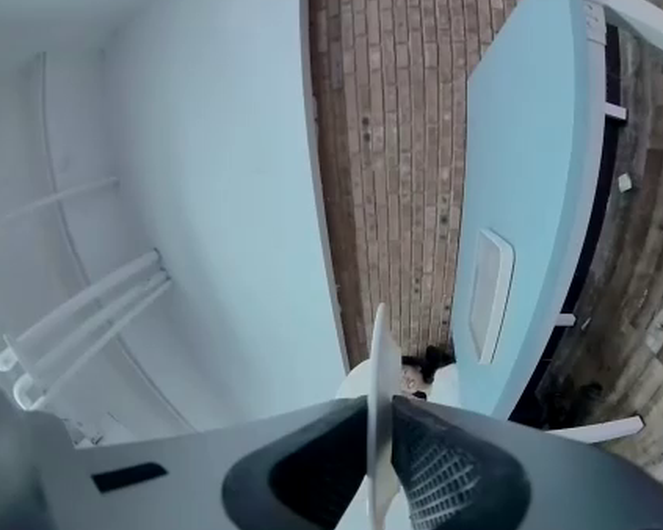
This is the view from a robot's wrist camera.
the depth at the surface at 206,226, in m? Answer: Around 1.408 m.
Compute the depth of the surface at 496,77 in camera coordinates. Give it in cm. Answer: Around 43.3 cm.
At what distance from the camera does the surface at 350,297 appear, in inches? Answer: Around 56.5 in.
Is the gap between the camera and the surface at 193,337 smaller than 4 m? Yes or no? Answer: Yes.
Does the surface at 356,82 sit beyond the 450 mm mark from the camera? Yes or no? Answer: Yes.
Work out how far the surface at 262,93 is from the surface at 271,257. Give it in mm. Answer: Around 814 mm.
